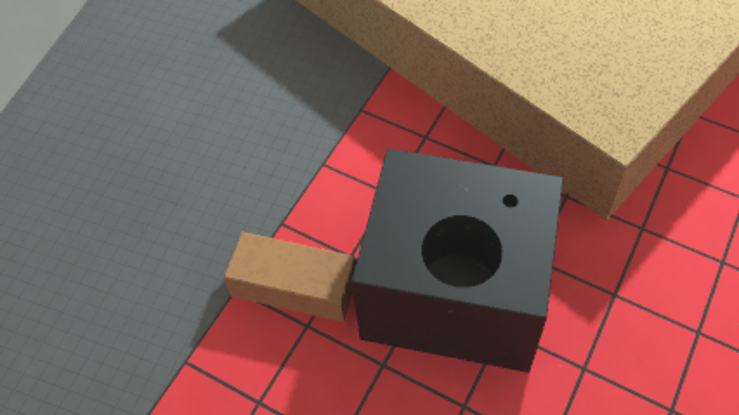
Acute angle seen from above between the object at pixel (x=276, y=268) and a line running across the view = 15 deg
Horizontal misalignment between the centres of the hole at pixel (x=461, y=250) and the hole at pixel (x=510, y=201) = 33mm
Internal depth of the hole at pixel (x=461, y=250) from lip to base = 37mm
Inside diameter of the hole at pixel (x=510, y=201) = 7mm
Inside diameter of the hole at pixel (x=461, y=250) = 34mm
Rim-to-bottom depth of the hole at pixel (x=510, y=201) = 8mm
